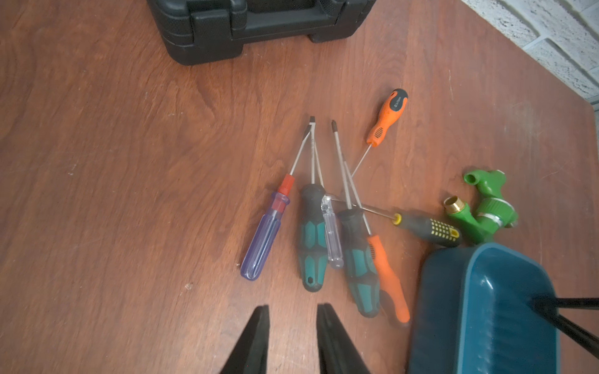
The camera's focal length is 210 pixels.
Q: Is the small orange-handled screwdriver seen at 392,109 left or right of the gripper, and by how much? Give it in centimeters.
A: Something like 12.5 centimeters right.
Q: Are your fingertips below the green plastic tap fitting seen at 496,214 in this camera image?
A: Yes.
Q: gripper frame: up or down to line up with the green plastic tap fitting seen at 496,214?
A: It's down in the gripper's frame.
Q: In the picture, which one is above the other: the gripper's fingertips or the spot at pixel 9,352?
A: In the picture, the gripper's fingertips are above the spot at pixel 9,352.
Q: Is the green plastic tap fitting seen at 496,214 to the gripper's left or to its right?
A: The green plastic tap fitting seen at 496,214? right.
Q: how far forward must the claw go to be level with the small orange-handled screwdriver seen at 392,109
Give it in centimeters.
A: 22.5 centimeters or so.
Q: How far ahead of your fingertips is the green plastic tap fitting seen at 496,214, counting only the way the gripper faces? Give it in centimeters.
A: Estimated 19.3 centimeters.
